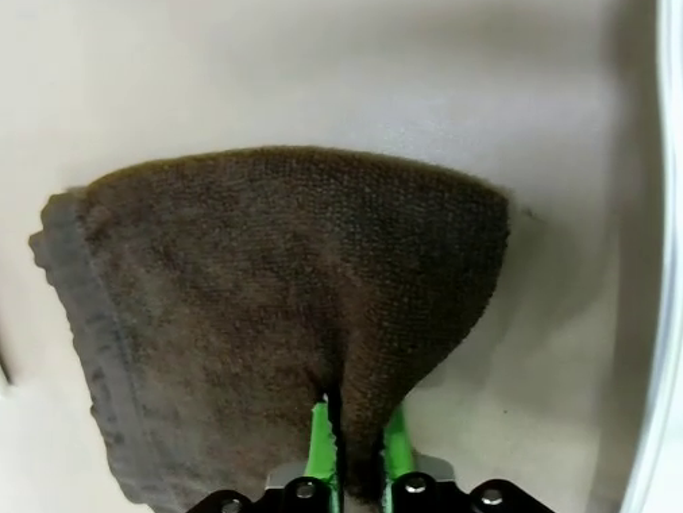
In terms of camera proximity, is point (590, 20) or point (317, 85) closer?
point (590, 20)

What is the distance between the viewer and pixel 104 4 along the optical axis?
139mm

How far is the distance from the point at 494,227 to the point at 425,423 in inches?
2.79

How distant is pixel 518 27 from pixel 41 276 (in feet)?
0.66

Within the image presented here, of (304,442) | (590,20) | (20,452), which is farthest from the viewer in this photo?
(20,452)

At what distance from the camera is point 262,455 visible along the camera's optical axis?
161 mm

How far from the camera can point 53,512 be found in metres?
0.26

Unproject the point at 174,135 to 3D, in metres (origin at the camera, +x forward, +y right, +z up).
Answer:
(0.147, -0.052, 0.039)

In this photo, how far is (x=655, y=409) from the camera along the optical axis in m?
0.11

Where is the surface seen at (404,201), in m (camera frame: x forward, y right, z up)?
(0.127, 0.016, 0.014)

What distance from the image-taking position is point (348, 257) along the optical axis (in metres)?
0.13

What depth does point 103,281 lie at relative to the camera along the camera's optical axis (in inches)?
6.16

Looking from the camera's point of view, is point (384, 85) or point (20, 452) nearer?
point (384, 85)

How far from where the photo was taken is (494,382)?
0.473ft

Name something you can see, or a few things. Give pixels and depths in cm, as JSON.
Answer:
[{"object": "cloth", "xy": [273, 267], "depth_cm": 13.7}, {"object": "counter", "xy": [178, 51], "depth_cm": 13.8}]

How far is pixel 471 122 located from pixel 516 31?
2.7 cm

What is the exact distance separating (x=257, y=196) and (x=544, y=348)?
94 millimetres

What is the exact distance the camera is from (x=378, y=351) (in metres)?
0.13
